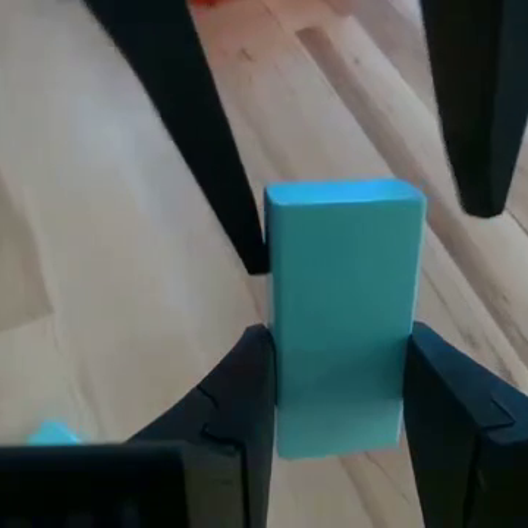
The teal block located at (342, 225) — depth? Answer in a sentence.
Its depth is about 9.1 cm.
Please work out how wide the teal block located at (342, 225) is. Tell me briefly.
3.0 cm
